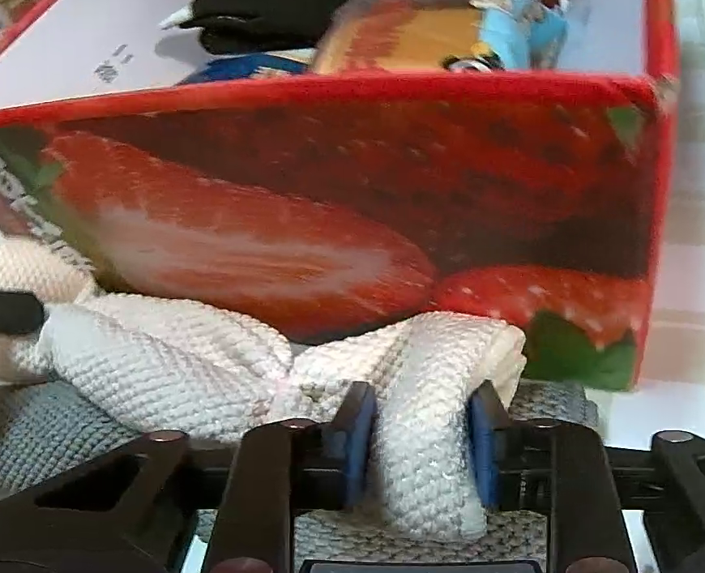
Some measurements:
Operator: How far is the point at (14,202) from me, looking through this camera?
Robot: 0.242 meters.
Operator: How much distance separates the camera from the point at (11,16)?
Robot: 0.577 meters.
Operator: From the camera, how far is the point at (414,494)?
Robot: 0.112 meters.
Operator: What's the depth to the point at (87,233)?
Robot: 0.235 meters.
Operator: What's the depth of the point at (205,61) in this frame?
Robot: 0.376 meters.
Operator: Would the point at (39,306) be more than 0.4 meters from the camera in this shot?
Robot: No.
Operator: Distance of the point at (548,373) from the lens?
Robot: 0.195 meters.
